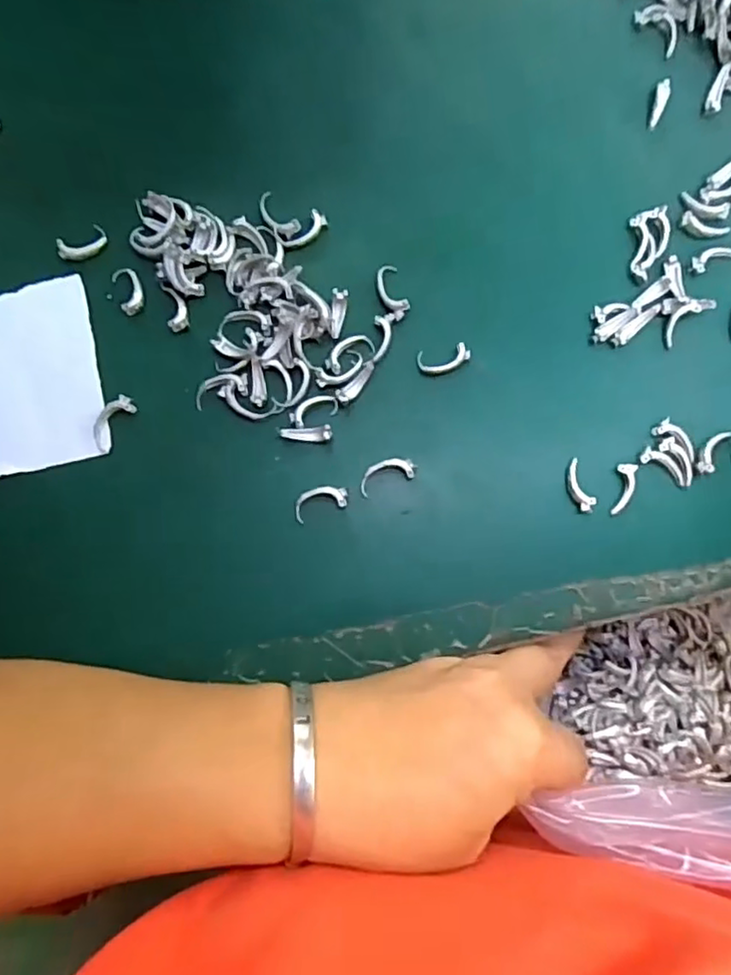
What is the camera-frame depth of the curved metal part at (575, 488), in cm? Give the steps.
Edges: (569, 463), (592, 512)
Real size across the line of sight ≈ 2.1 cm
Size in pixels = sqrt((592 - 569)^2 + (512 - 463)^2) = 54 px
Focal length ≈ 630 px
Depth = focal length * real size / size in pixels = 630 * 2.1 / 54 = 24.5 cm
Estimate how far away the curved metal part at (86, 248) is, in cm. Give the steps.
Edges: (57, 254), (107, 236)
Real size across the line of sight ≈ 2.2 cm
Size in pixels = sqrt((107 - 57)^2 + (254 - 236)^2) = 53 px
Depth = focal length * real size / size in pixels = 630 * 2.2 / 53 = 26.2 cm
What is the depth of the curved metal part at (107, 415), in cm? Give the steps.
Edges: (130, 398), (95, 445)
Real size across the line of sight ≈ 2.4 cm
Size in pixels = sqrt((130 - 95)^2 + (445 - 398)^2) = 59 px
Depth = focal length * real size / size in pixels = 630 * 2.4 / 59 = 25.6 cm
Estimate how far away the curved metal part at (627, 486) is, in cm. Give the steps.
Edges: (626, 463), (618, 514)
Real size across the line of sight ≈ 2.0 cm
Size in pixels = sqrt((626 - 618)^2 + (514 - 463)^2) = 52 px
Depth = focal length * real size / size in pixels = 630 * 2.0 / 52 = 24.2 cm
